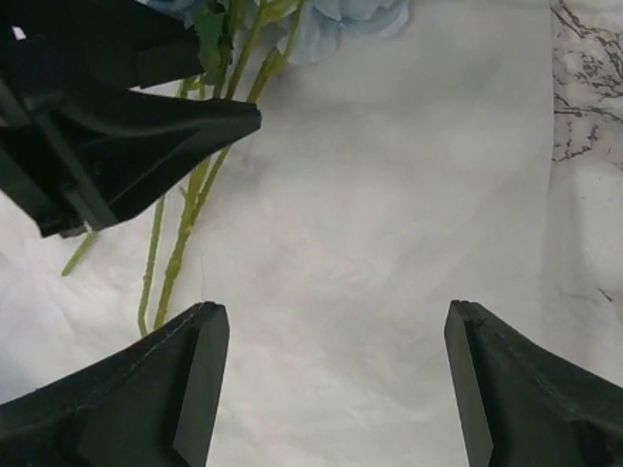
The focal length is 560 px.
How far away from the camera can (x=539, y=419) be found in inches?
3.00

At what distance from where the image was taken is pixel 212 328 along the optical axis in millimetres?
138

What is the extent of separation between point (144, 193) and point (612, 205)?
0.188 metres

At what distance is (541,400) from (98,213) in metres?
0.186

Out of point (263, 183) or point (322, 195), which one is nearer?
point (322, 195)

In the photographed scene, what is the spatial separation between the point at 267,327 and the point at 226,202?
0.258 feet

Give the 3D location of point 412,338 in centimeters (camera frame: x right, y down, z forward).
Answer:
(5.0, 5.2, 27.0)

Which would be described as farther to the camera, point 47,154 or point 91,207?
point 91,207

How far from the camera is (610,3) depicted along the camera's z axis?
0.185 m

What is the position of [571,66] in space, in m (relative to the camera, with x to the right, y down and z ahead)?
(0.095, -0.062, 0.197)

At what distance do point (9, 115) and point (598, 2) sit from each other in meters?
0.191

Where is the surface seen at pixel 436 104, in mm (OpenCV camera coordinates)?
(54, -55, 235)

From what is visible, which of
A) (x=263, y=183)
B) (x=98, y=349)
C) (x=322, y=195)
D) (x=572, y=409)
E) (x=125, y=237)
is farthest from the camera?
(x=98, y=349)

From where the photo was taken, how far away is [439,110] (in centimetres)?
23.5

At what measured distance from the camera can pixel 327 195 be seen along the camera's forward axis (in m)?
0.285

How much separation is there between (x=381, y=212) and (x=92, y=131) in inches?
5.19

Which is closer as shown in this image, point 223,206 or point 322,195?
point 322,195

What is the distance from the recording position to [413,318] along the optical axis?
0.267 metres

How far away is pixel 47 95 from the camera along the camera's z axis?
0.153 metres

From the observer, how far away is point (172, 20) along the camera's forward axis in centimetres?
23.4

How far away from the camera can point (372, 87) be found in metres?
0.254

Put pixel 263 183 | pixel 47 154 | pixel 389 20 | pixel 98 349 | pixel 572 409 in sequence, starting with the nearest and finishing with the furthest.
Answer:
pixel 572 409
pixel 47 154
pixel 389 20
pixel 263 183
pixel 98 349

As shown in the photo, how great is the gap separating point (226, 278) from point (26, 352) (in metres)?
0.353
